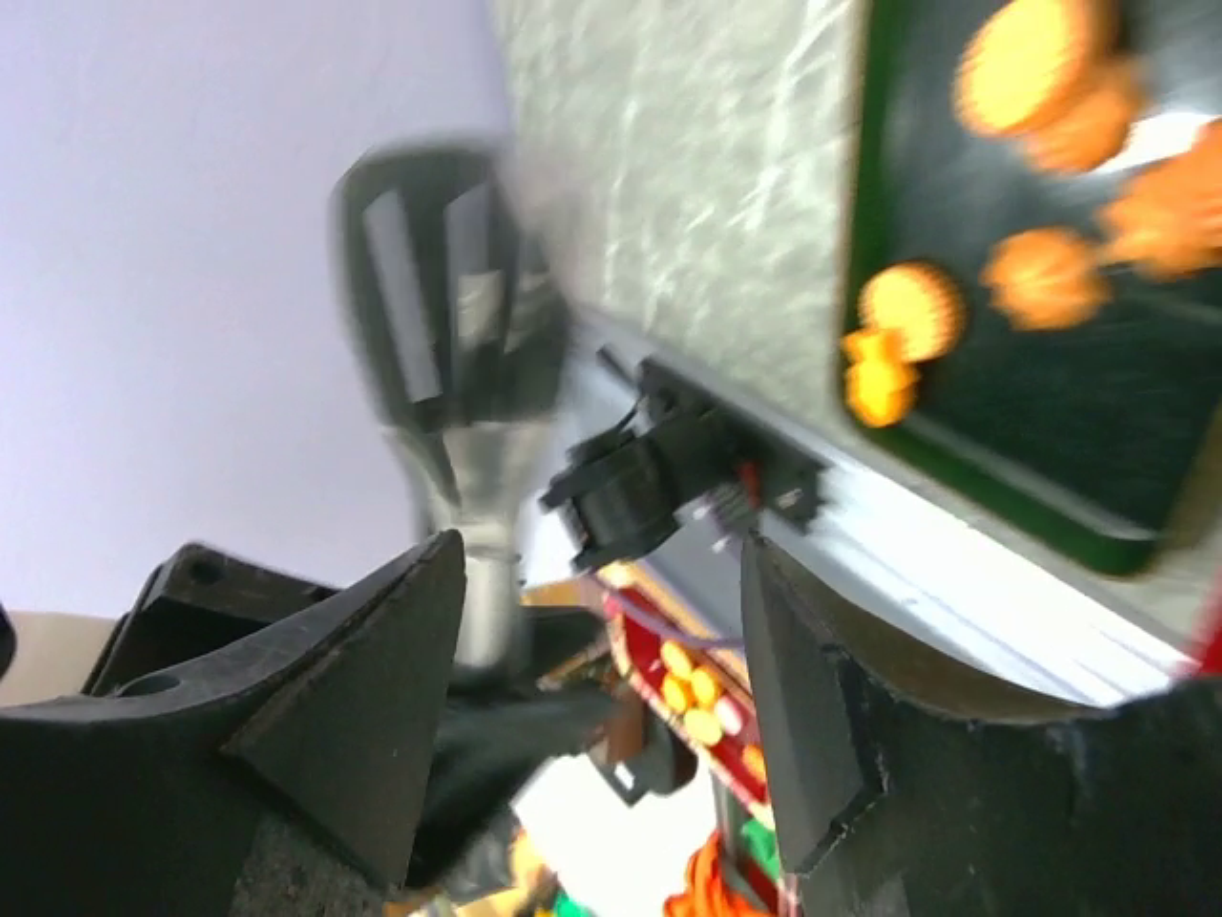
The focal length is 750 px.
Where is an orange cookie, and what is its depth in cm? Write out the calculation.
Location: (909, 300)
Endpoints: (879, 275), (954, 343)
Size in pixels = √((954 − 879)² + (343 − 275)²) = 101 px
Actual size ≈ 4.9 cm
Distance = focal length × actual size ÷ size in pixels = 750 × 4.9 ÷ 101 = 36.4 cm
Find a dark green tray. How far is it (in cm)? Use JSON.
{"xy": [1072, 430], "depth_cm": 33.1}
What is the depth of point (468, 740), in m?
0.198
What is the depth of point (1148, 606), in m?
0.341
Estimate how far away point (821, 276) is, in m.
0.425
